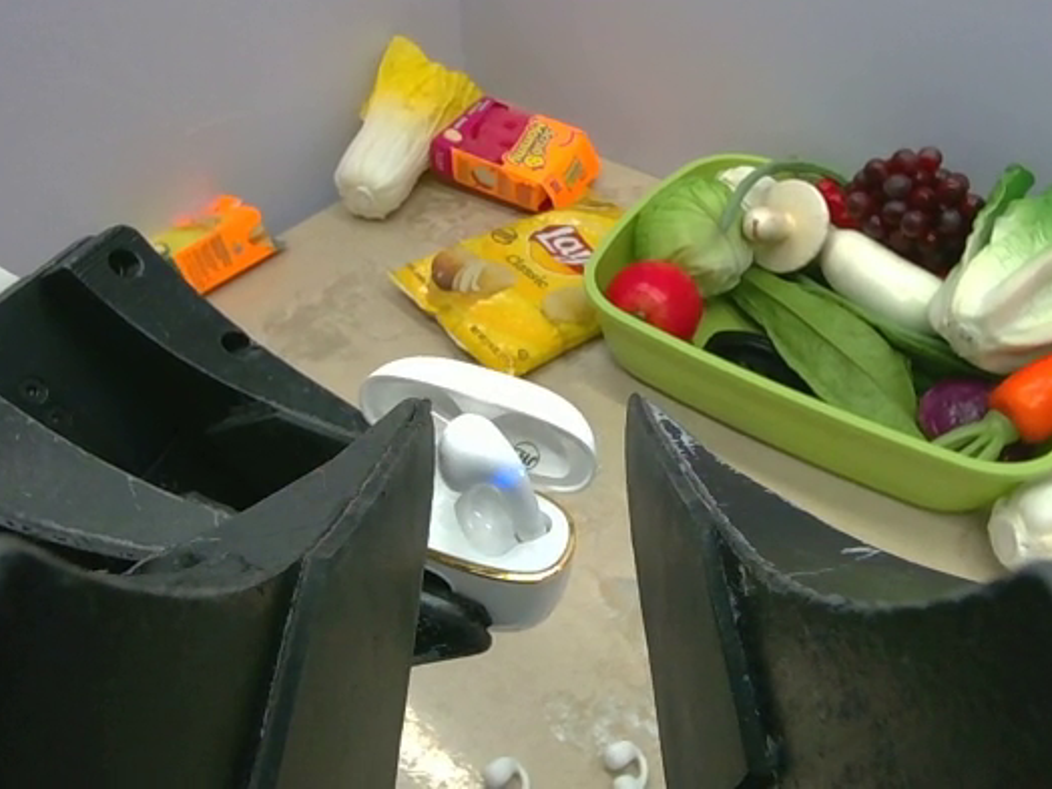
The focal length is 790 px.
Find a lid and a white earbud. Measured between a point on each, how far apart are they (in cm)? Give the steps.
Lid: at (547, 428), depth ≈ 16.0 cm
White earbud: at (480, 466), depth ≈ 15.3 cm
Offset in the image plane ≈ 1.4 cm
Depth offset = 16.0 − 15.3 = 0.7 cm
Straight-line distance = √(offset in the image plane² + depth offset²) = √(1.4² + 0.7²) = 1.6 cm
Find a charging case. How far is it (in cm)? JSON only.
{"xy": [520, 587], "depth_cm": 15.2}
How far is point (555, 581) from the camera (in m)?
0.156
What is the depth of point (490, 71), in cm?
95.3
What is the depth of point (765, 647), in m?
0.061
